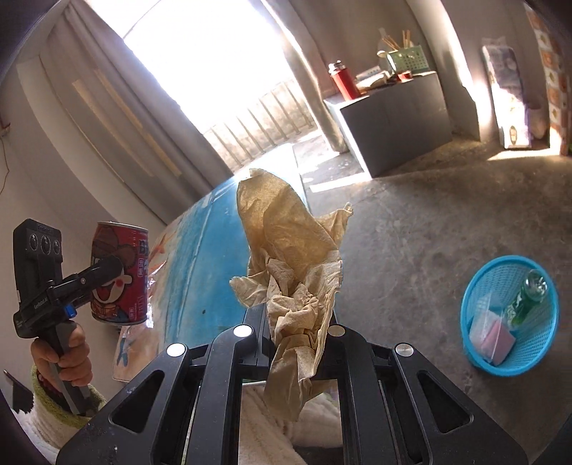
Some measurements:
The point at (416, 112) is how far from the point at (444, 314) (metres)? around 0.864m
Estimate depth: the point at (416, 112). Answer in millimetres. around 787mm
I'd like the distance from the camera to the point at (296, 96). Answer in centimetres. around 185.7cm
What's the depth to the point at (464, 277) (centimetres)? around 51.5cm
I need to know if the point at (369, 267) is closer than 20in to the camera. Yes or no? no
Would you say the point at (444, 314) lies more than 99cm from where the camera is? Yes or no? no
